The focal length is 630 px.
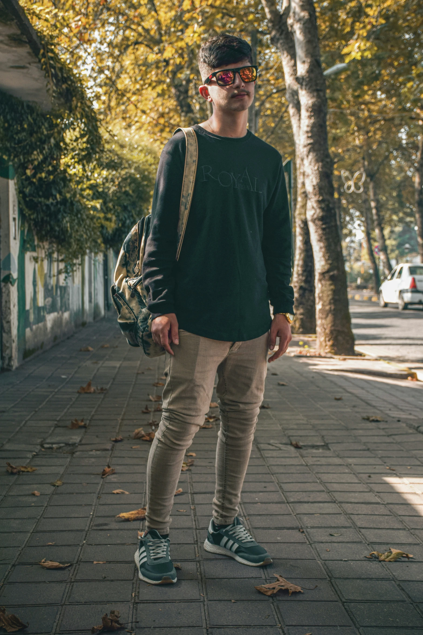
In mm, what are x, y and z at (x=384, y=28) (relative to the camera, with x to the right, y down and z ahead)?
(4518, -7546, 16391)

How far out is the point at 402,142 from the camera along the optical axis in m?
37.7

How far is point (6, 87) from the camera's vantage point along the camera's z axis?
28.1 ft

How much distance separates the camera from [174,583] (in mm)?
2605

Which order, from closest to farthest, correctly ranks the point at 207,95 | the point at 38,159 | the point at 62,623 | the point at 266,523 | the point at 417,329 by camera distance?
1. the point at 62,623
2. the point at 207,95
3. the point at 266,523
4. the point at 38,159
5. the point at 417,329

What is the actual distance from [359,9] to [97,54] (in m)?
6.81

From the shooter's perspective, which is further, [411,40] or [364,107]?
[364,107]

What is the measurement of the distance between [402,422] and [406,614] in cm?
347

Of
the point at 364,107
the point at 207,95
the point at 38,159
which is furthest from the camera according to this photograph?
the point at 364,107

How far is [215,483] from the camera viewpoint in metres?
3.80

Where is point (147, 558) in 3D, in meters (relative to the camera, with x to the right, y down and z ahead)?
(-0.27, 1.03, 2.67)

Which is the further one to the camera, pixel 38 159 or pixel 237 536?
pixel 38 159

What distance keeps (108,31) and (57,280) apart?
9.23 metres

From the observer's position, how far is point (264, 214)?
9.49 ft

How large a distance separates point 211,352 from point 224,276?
1.06 feet

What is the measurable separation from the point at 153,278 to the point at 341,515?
1764 mm

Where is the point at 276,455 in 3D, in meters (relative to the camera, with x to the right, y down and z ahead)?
(0.47, 1.01, 4.59)

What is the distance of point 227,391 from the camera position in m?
2.82

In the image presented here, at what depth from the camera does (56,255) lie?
38.4 feet

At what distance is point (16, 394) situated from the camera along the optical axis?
6676 millimetres

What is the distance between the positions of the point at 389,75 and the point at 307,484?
62.0 ft

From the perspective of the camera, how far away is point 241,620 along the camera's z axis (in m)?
2.33

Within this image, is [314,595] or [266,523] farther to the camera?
[266,523]
